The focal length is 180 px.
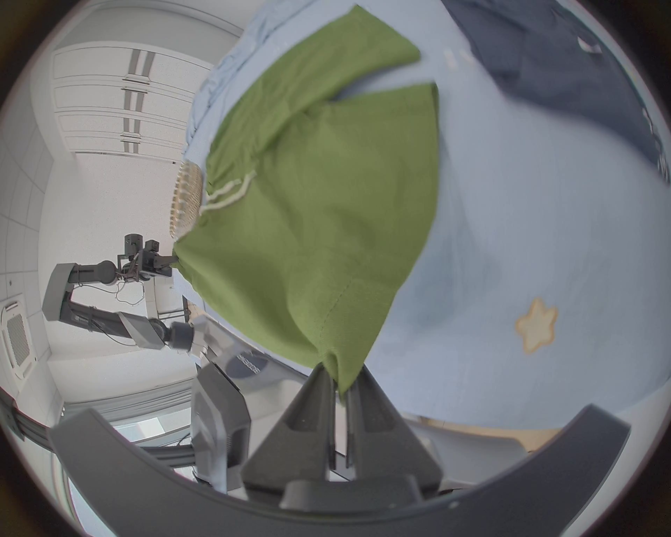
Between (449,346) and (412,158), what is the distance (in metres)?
0.148

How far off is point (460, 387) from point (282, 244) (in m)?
0.219

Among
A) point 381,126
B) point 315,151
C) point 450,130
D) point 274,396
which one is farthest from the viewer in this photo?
point 274,396

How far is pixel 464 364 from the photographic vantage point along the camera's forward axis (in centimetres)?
11.3

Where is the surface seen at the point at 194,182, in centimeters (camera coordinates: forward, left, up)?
(40.8, 40.1, 24.7)

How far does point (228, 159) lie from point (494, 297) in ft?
1.355

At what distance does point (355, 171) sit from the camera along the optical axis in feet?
0.469

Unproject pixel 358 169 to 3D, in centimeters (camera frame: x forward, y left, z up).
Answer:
(14.1, -2.0, 8.5)

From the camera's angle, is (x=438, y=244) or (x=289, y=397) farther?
(x=289, y=397)

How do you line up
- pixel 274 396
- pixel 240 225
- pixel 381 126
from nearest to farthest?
pixel 381 126 → pixel 274 396 → pixel 240 225

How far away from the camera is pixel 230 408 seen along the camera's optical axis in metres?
0.181

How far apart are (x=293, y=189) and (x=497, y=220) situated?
0.192m

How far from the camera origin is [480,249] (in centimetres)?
10.5

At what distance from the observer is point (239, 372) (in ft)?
0.794

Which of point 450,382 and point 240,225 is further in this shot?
point 240,225

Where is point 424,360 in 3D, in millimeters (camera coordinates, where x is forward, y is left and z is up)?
(133, -75, -76)

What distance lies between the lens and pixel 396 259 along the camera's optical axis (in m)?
0.125

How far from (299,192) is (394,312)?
0.502ft

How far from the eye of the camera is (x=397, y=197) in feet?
0.415

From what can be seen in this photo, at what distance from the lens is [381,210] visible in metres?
0.133

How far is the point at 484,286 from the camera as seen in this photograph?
10.5cm

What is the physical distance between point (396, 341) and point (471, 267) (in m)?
0.086

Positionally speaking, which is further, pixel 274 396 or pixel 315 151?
pixel 274 396
